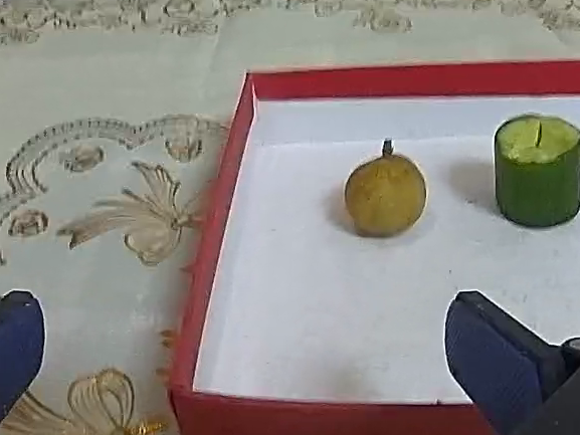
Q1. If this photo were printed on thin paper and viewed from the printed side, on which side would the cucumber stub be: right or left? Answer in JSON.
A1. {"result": "right"}

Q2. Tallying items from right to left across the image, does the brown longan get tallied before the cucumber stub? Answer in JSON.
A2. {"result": "no"}

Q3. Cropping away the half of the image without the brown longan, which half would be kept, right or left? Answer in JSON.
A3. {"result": "right"}

